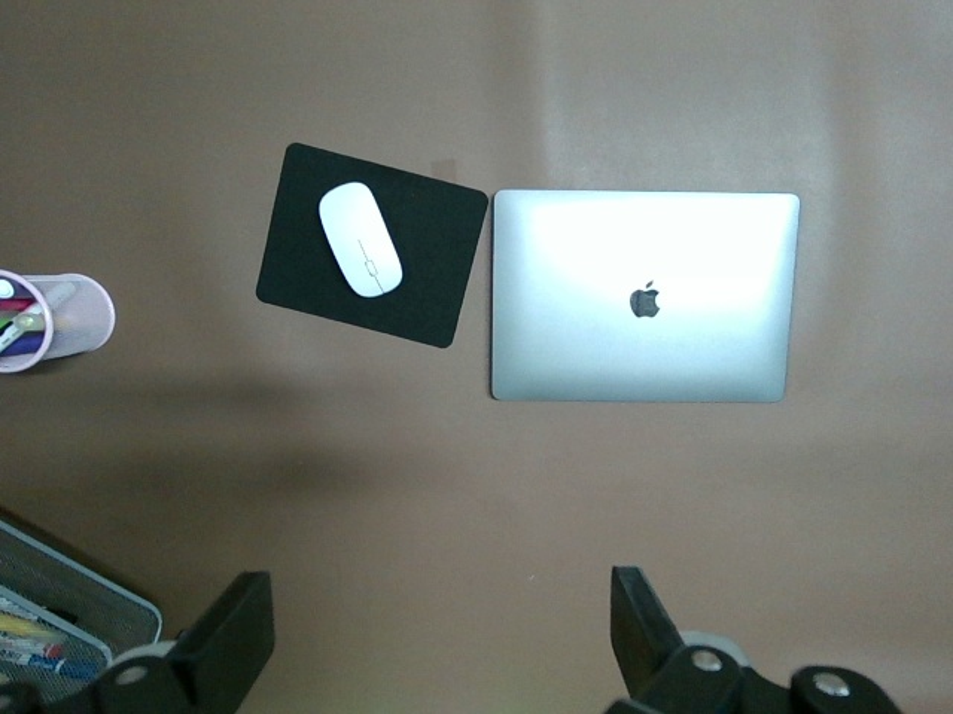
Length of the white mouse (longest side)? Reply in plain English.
114 mm.
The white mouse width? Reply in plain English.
Somewhere near 55 mm.
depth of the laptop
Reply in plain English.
Approximately 581 mm.
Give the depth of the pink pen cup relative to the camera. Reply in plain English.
Depth: 549 mm.
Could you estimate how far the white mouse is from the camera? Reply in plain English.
It's about 564 mm away.
